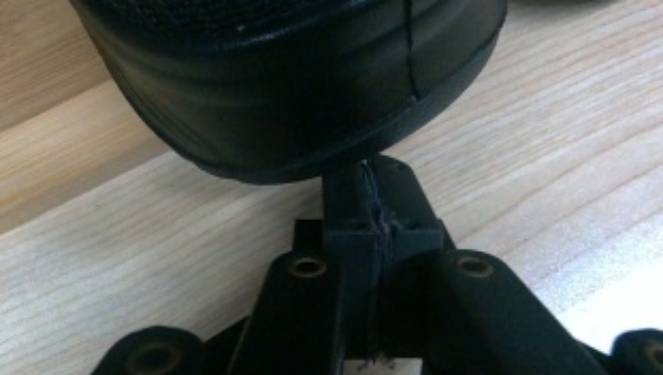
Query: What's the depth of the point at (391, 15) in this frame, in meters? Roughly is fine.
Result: 0.07 meters
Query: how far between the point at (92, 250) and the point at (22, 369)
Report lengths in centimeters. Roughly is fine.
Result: 3 centimeters
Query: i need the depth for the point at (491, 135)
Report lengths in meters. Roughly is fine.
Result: 0.12 meters
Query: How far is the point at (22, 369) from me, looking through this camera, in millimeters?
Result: 106 millimeters
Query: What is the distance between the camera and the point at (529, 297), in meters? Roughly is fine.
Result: 0.07 meters
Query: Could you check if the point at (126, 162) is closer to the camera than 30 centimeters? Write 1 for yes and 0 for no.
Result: 1
